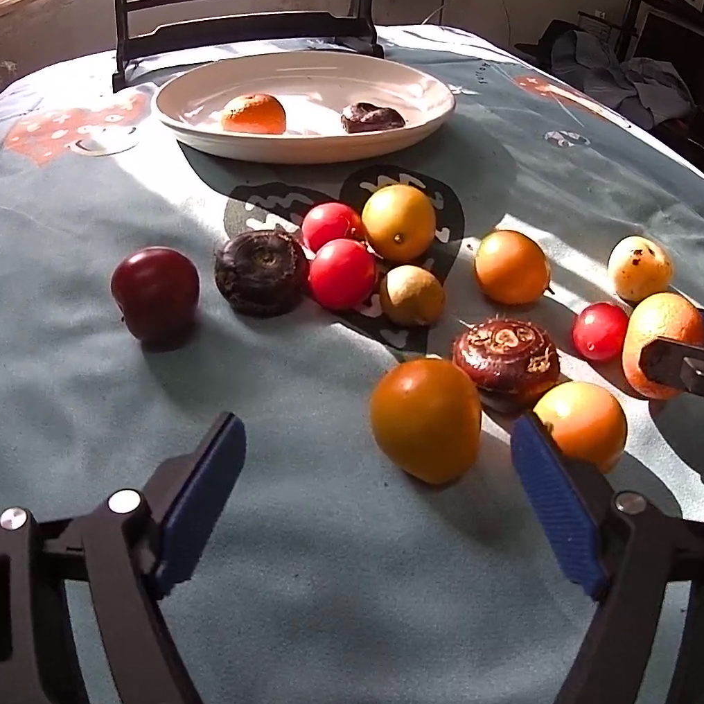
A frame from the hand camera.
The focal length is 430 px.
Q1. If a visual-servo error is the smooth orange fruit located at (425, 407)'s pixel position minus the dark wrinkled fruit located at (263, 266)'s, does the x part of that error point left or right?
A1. right

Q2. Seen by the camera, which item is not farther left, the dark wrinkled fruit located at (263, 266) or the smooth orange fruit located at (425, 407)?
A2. the smooth orange fruit

